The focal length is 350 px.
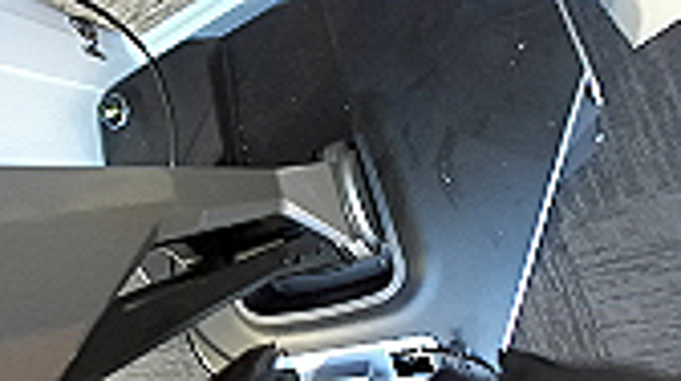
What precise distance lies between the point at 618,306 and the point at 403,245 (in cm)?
47.5

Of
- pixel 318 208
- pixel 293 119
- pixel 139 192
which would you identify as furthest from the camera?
pixel 293 119

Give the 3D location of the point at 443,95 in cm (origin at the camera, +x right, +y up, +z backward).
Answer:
(12.4, 10.8, -38.6)

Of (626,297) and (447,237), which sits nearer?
(447,237)

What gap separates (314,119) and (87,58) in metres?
0.499

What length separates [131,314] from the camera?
0.141m

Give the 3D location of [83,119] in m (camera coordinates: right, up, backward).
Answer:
(-0.445, 0.133, -0.632)

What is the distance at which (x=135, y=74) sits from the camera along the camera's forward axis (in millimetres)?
539

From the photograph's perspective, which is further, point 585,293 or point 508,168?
point 585,293

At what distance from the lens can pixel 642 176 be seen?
0.581m

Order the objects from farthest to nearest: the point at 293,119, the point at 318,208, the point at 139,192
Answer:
1. the point at 293,119
2. the point at 318,208
3. the point at 139,192

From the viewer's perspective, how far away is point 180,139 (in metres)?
0.506

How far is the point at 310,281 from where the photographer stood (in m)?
0.455

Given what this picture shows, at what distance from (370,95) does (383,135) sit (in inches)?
2.06

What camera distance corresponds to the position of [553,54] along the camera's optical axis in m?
0.349

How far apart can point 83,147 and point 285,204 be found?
55.6cm

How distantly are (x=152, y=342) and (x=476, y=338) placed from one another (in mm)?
317

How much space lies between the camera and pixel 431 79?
39.2 cm

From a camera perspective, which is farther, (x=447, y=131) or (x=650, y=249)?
(x=650, y=249)

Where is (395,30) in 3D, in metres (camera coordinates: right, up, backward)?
(0.075, 0.191, -0.414)

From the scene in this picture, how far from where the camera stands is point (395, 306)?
384mm

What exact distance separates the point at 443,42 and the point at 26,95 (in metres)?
0.644

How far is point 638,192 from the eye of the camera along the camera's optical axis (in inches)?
23.00
